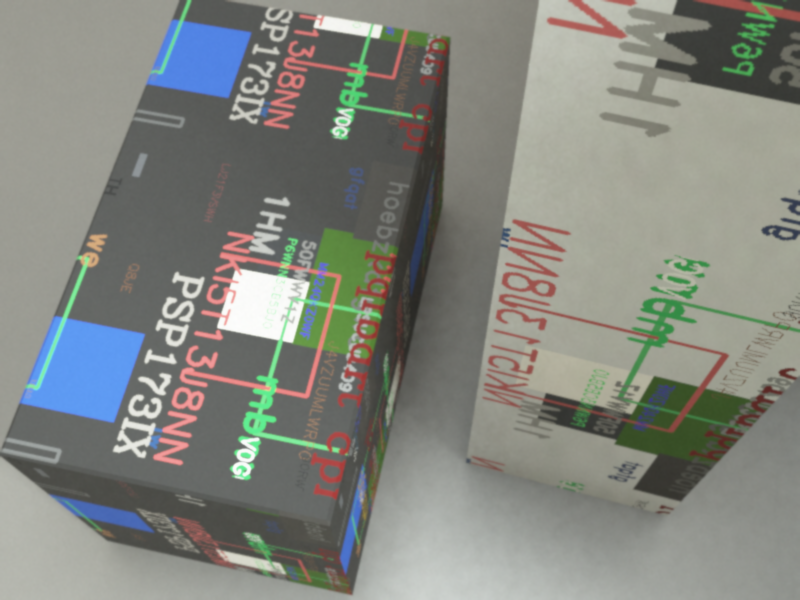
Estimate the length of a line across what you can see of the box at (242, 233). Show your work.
Actual size ~ 13.5 cm
Endpoints: (169, 554), (294, 12)
Size in the image = sqrt((294 - 169)**2 + (554 - 12)**2) = 556 px
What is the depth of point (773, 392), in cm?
18.1
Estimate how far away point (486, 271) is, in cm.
29.5
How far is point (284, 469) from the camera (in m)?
0.191
